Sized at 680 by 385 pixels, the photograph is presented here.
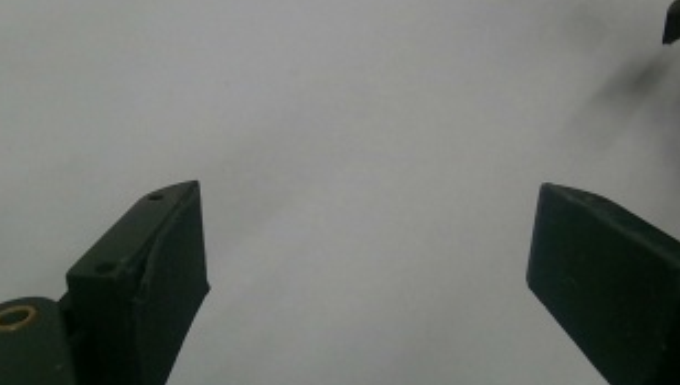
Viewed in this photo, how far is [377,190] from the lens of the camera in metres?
0.213

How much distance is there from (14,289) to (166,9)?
13.2 cm

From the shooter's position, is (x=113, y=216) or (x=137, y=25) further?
(x=137, y=25)

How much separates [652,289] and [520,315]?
0.492 feet

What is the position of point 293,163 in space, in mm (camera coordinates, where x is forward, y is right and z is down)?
(203, -20, -12)

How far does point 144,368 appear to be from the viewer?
7.1cm

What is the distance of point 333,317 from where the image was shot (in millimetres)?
183

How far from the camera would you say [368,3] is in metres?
0.260

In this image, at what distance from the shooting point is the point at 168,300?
8.1 centimetres

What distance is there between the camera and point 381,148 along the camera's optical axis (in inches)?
8.81

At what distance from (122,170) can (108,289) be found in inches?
4.73

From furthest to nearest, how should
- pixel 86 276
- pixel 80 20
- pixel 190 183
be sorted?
pixel 80 20, pixel 190 183, pixel 86 276

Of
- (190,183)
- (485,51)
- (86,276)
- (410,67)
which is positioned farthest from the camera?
(485,51)

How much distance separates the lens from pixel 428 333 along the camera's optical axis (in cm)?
19.5

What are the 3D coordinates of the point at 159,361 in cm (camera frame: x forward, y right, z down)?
(7.7, -3.0, 2.8)

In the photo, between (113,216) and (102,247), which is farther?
(113,216)

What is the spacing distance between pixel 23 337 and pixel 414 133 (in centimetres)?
19.8

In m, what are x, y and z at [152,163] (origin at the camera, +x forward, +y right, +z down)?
(0.180, -0.072, -0.011)

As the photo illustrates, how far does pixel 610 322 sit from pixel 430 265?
0.126 m

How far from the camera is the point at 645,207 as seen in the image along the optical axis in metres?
0.278

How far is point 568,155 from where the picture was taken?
27.1 cm

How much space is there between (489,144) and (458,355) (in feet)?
0.364

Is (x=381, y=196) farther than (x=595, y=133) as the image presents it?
No
